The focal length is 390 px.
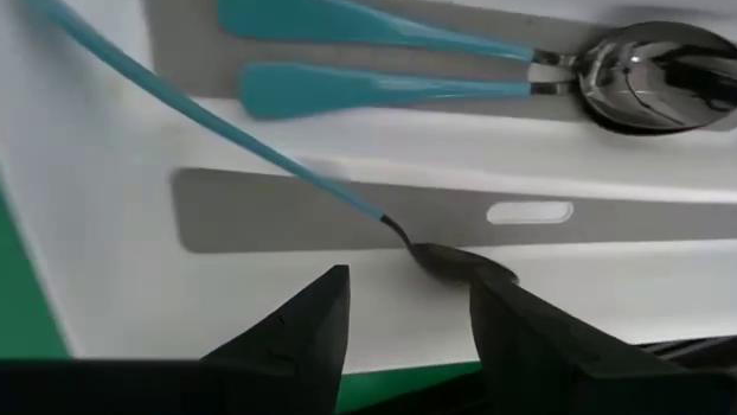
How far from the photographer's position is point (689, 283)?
172mm

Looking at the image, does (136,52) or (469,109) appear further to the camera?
(469,109)

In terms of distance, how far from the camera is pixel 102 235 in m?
0.127

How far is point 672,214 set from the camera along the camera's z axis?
164 mm

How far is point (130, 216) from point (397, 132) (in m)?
0.094

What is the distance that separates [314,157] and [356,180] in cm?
1.7

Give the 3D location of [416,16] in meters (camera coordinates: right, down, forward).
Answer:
(0.015, -0.058, 0.116)

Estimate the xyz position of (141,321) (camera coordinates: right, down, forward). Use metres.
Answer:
(-0.083, 0.042, 0.139)

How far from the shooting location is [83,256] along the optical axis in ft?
0.420

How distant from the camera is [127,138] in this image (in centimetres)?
11.8

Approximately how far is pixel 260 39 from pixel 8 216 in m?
0.101

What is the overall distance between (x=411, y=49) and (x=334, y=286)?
0.256 ft

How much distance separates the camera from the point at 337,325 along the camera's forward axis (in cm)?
8.3

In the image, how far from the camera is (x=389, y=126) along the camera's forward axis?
129mm

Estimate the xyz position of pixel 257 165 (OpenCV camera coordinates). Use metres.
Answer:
(-0.037, -0.014, 0.128)

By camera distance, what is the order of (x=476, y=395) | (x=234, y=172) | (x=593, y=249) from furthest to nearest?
(x=476, y=395) → (x=593, y=249) → (x=234, y=172)

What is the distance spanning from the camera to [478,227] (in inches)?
5.97

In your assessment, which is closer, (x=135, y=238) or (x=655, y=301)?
(x=135, y=238)

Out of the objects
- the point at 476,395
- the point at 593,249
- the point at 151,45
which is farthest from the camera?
the point at 476,395

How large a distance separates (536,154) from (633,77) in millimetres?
38

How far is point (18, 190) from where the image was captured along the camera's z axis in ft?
0.375

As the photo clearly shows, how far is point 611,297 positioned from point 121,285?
197 millimetres
